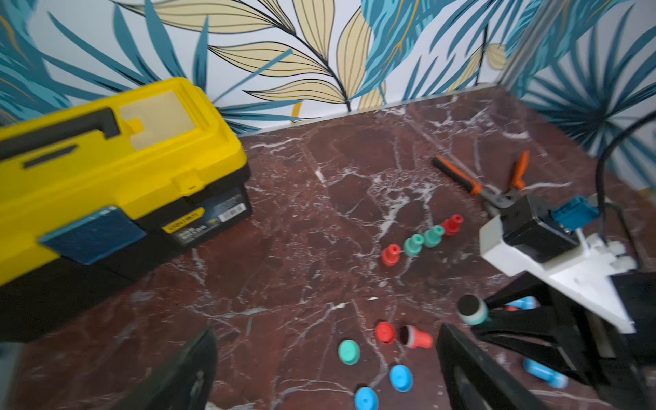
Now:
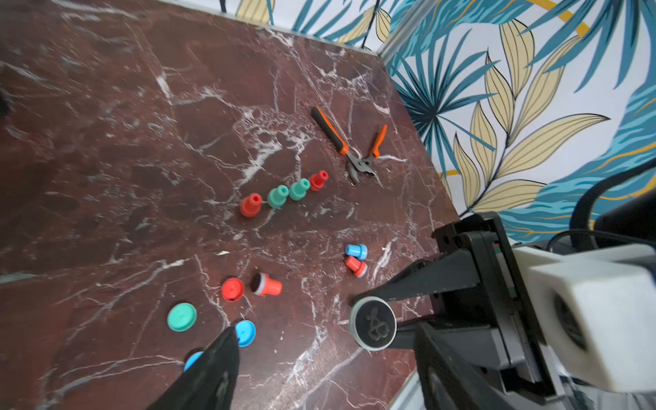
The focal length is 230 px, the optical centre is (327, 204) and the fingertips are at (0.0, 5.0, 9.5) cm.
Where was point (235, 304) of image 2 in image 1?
[389, 347]
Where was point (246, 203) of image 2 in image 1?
[386, 253]
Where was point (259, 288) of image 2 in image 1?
[410, 340]
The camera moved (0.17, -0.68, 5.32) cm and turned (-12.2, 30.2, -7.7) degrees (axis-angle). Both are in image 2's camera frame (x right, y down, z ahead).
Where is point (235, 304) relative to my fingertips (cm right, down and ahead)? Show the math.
In image 1: (389, 347)
Lens distortion: small, but non-square pixels can throw off triangulation
Depth by eye ≈ 29.2 cm
Right of the camera ≈ -11.7 cm
Down from the camera ≈ 11.9 cm
From the fingertips = (right, down, depth) - fingertips = (-11.7, 11.9, 29.2) - (0.0, 5.0, 9.5) = (-11.7, 6.9, 19.7) cm
Would the fingertips close on that exact spot? no
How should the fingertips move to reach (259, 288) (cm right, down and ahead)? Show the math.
In image 1: (410, 340)
Lens distortion: small, but non-square pixels can throw off triangulation
Depth by eye ≈ 29.0 cm
Right of the camera ≈ -8.6 cm
Down from the camera ≈ 9.9 cm
From the fingertips = (right, down, depth) - fingertips = (-8.6, 9.9, 29.0) - (0.0, 5.0, 9.5) = (-8.6, 4.9, 19.5) cm
Would the fingertips close on that exact spot? no
